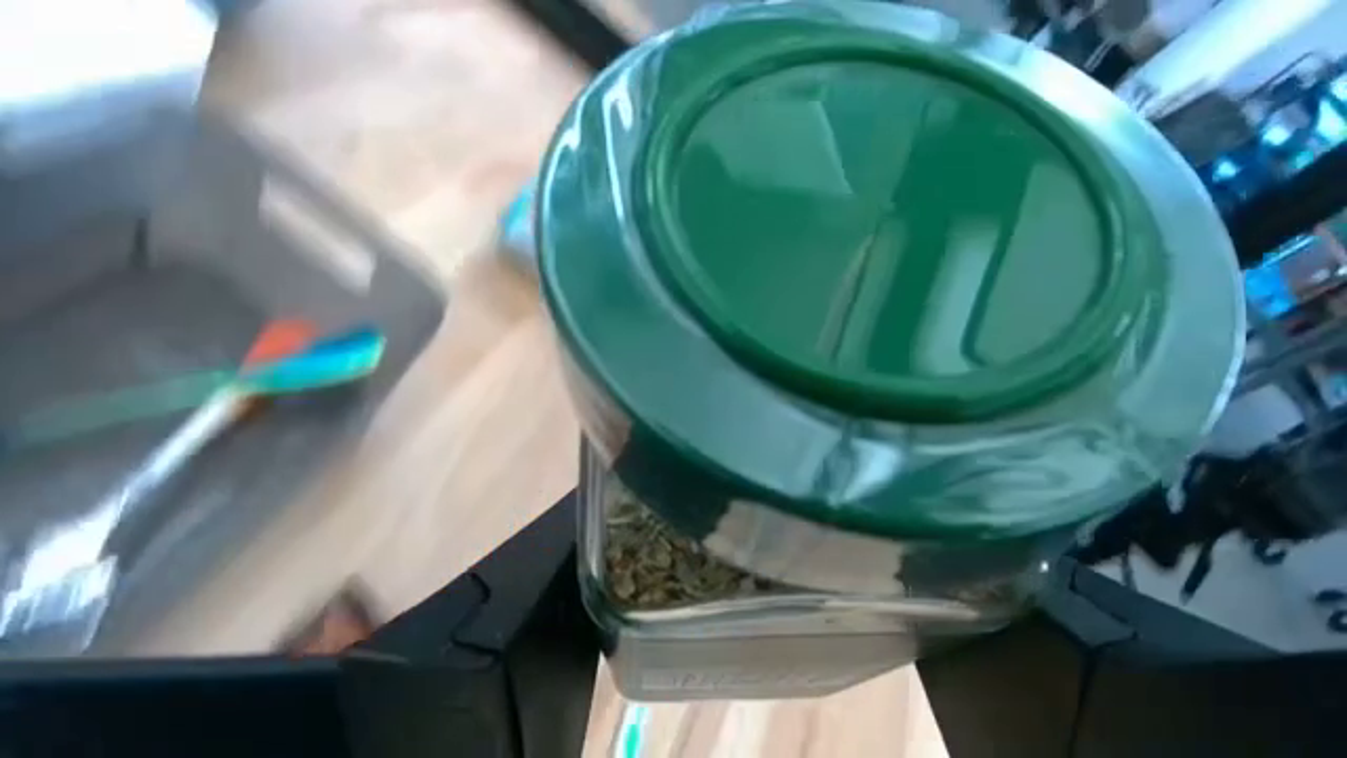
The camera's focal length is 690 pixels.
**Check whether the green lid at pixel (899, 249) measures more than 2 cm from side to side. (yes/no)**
Yes.

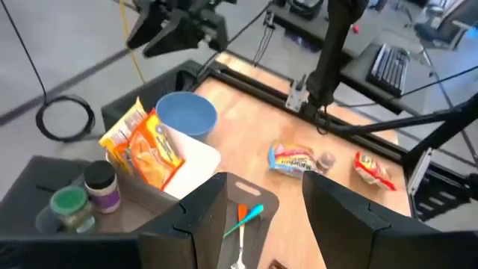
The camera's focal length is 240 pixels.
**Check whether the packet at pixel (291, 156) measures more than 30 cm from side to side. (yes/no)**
No.

